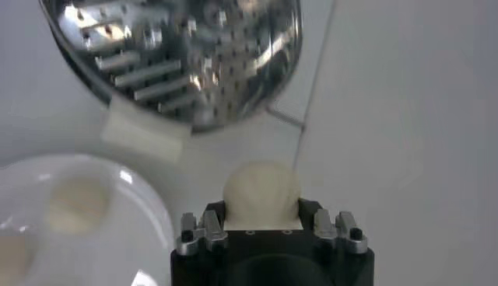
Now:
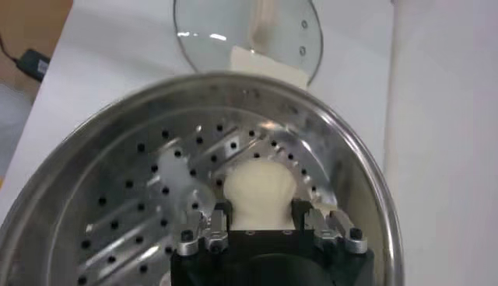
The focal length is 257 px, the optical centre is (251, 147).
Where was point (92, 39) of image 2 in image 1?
out of view
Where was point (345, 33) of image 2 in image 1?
out of view
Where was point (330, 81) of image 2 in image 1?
out of view
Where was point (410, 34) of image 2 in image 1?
out of view
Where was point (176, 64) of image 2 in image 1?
out of view
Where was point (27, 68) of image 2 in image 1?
out of view
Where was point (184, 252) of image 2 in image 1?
on the gripper
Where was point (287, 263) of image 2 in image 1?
on the gripper
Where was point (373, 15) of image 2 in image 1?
out of view
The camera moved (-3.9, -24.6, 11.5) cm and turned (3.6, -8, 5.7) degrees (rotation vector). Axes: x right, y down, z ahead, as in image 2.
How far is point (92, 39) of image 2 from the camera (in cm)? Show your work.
Same point in image 1: out of view, so can't triangulate
Depth by eye ≈ 37.5 cm
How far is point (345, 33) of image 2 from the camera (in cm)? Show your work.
Same point in image 1: out of view, so can't triangulate
Depth by eye ≈ 53.6 cm
